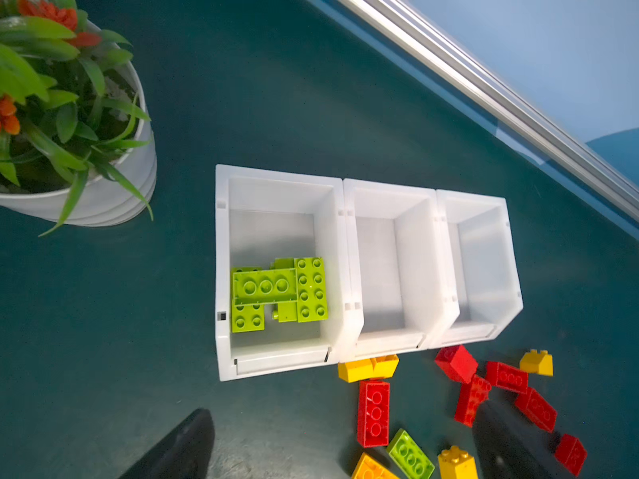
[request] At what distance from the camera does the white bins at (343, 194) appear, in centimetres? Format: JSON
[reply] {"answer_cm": 27.6}
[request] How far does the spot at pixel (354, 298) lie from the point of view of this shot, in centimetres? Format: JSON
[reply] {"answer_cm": 25.3}
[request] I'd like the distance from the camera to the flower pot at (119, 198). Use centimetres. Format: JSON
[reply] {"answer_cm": 21.8}
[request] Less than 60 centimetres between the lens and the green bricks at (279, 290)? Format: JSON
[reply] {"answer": true}
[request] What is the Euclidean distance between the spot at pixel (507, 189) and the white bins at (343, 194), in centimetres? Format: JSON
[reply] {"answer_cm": 37.9}
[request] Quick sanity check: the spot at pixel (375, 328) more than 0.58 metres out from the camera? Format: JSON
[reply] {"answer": false}
